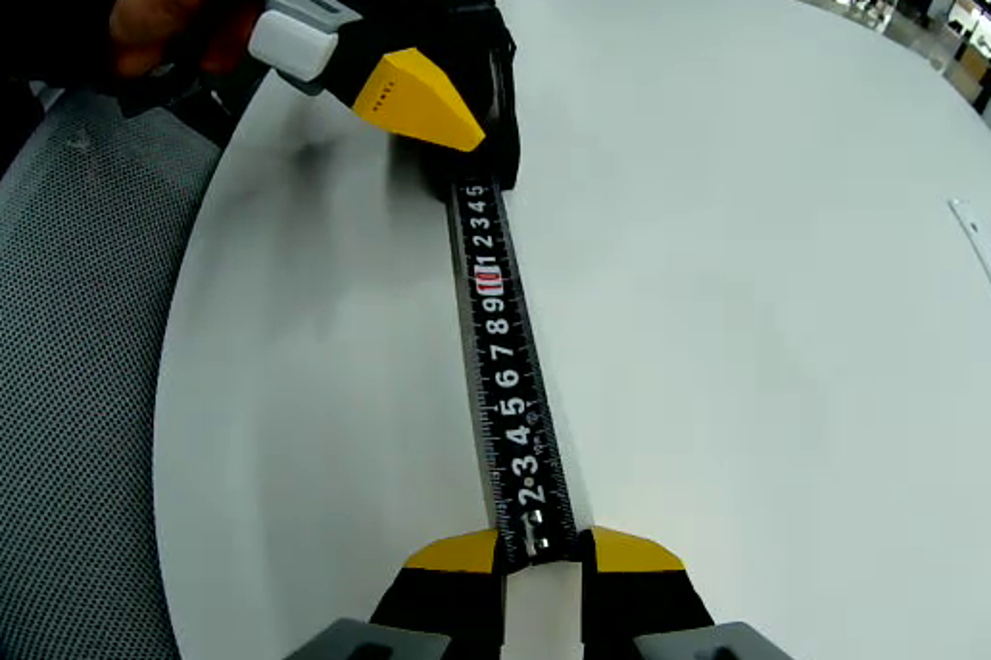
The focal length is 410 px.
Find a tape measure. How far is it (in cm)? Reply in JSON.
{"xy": [511, 417], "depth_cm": 12.2}
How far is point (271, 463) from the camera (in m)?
0.13
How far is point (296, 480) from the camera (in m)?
0.13
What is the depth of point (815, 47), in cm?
28.1
